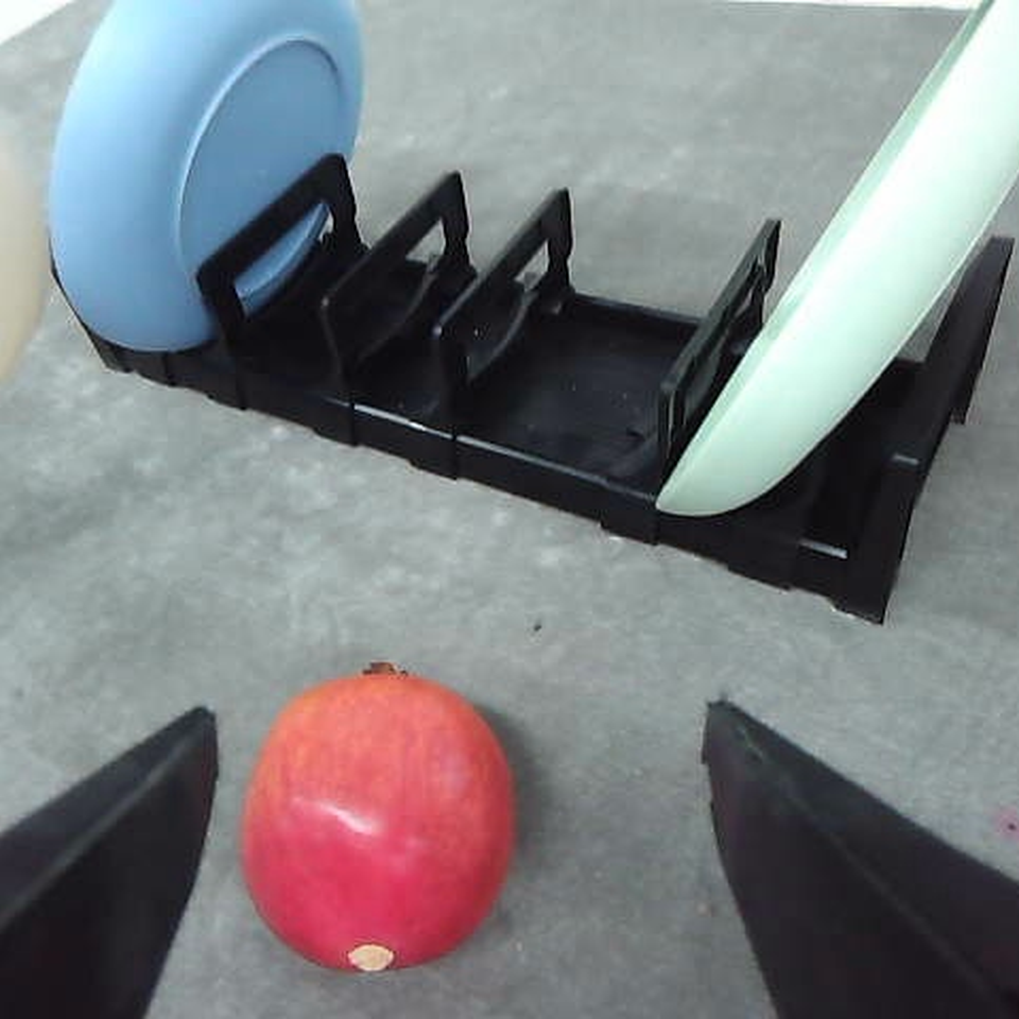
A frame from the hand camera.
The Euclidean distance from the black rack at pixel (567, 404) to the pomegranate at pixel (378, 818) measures 22.6 cm.
